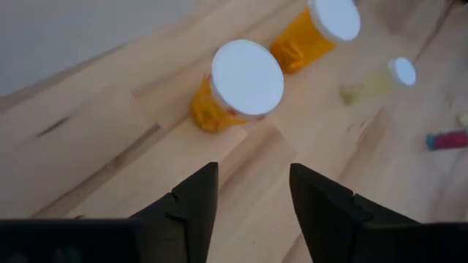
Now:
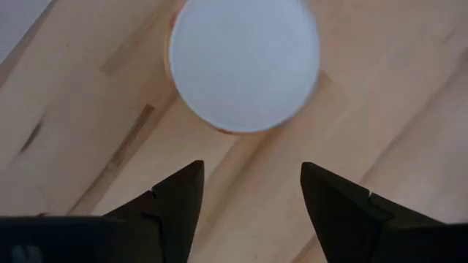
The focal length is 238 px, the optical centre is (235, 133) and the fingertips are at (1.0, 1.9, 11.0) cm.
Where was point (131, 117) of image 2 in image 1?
[141, 130]
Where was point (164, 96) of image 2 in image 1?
[170, 121]
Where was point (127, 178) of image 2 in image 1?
[120, 180]
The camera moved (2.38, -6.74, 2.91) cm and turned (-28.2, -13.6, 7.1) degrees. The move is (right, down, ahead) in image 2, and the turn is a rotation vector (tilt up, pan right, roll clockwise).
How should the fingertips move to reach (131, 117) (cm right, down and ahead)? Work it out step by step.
Same point in image 1: (141, 130)
Lens distortion: small
Corrected for the turn = (141, 130) rotated by (28.2, 13.6, -7.1) degrees = (188, 16)
Parallax in y = 16 − 117 = -101 px
Pixels from centre = 16 − 133 = -117 px
Depth = (focal length × move down − pixels from centre × move ahead) / parallax = (238 × (-6.74) − (-117) × 2.91) / (-101) = (-1604.12 − (-340.47)) / (-101) = -1263.65 / (-101) = 12.5 cm
Right of the camera = (x − centre x) × depth / focal length = (131 − 235) × 12.5 / 238 = -5.5 cm
Down from the camera = (y − centre y) × depth / focal length = (117 − 133) × 12.5 / 238 = -0.8 cm
Offset = (right, down, depth) − fingertips = (-5.5, -0.8, 12.5) − (1.0, 1.9, 11.0) = (-6.5, -2.7, 1.5) cm
Between the fingers? no
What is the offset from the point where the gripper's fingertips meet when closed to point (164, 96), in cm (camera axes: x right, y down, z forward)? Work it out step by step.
Same point in image 1: (170, 121)
Lens distortion: small
Corrected for the turn = (170, 121) rotated by (28.2, 13.6, -7.1) degrees = (215, -1)
Parallax in y = -1 − 96 = -97 px
Pixels from centre = -1 − 133 = -134 px
Depth = (focal length × move down − pixels from centre × move ahead) / parallax = (238 × (-6.74) − (-134) × 2.91) / (-97) = (-1604.12 − (-389.94)) / (-97) = -1214.18 / (-97) = 12.5 cm
Right of the camera = (x − centre x) × depth / focal length = (164 − 235) × 12.5 / 238 = -3.7 cm
Down from the camera = (y − centre y) × depth / focal length = (96 − 133) × 12.5 / 238 = -1.9 cm
Offset = (right, down, depth) − fingertips = (-3.7, -1.9, 12.5) − (1.0, 1.9, 11.0) = (-4.7, -3.8, 1.5) cm
Between the fingers? no
